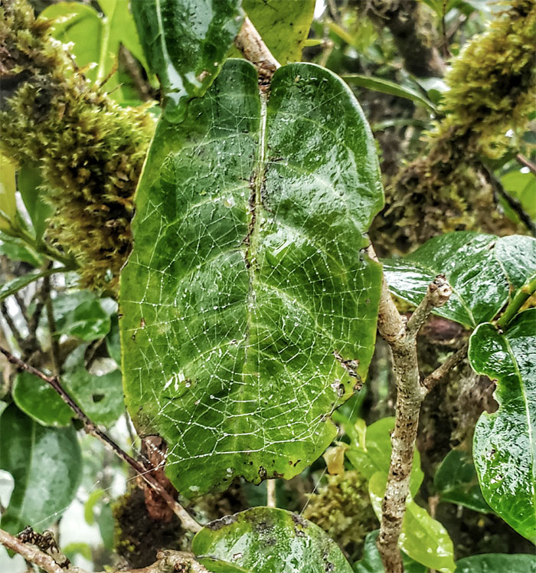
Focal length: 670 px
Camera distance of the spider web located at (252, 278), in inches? about 8 inches
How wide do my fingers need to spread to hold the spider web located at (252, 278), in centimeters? about 8 centimeters
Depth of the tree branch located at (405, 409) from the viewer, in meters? about 0.21 meters
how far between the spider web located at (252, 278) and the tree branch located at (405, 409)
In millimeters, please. about 64 millimeters
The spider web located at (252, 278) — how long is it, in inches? about 5 inches
